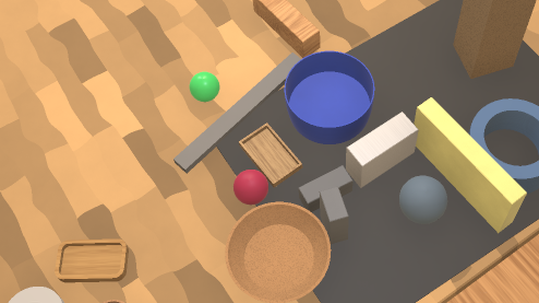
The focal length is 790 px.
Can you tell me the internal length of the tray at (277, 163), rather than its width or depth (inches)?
3 in
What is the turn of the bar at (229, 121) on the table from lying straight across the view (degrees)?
46 degrees
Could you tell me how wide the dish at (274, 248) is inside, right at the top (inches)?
5 in
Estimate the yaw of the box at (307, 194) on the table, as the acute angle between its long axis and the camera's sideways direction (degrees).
27 degrees
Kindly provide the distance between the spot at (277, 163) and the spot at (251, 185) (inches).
3 in
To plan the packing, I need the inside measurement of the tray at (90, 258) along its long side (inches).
3 in
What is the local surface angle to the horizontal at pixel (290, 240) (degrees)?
0 degrees
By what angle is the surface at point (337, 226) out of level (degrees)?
90 degrees
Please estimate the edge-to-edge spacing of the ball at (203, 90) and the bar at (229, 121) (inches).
1 in
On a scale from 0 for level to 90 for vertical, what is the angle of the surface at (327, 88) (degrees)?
0 degrees
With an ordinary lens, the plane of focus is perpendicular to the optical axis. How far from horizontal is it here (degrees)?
28 degrees
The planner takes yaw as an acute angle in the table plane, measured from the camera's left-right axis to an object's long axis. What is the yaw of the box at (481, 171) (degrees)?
54 degrees
